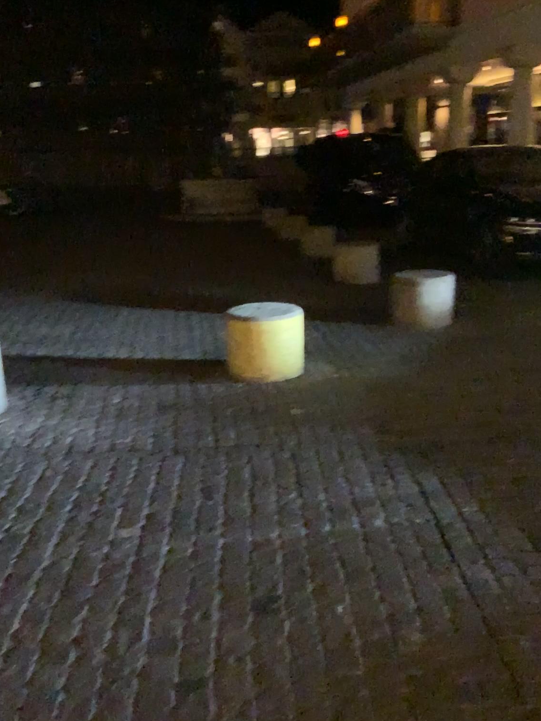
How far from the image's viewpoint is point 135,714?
1976mm

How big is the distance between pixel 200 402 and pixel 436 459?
151cm

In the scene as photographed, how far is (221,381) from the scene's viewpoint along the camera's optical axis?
483 cm

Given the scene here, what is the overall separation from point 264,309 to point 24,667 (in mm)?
3119

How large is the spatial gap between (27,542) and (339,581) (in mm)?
1178

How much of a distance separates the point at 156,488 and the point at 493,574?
4.81 feet

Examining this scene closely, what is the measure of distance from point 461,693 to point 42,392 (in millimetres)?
3352

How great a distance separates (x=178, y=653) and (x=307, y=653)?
0.37 meters

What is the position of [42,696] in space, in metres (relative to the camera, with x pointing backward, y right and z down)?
(-2.05, -0.61, 0.90)

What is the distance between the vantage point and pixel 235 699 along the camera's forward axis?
202 centimetres

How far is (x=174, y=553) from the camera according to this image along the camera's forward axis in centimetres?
276

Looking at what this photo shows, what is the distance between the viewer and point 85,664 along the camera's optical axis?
217 cm

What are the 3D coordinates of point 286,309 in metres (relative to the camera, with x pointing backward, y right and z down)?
(-4.97, 0.10, -0.33)

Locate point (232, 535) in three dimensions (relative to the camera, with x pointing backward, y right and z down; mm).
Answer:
(-2897, -146, 662)

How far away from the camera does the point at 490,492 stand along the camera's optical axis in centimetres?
320

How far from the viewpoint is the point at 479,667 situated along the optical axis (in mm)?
2116

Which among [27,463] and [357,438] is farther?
[357,438]

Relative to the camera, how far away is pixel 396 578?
2.56 m

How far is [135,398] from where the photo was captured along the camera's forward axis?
14.9ft
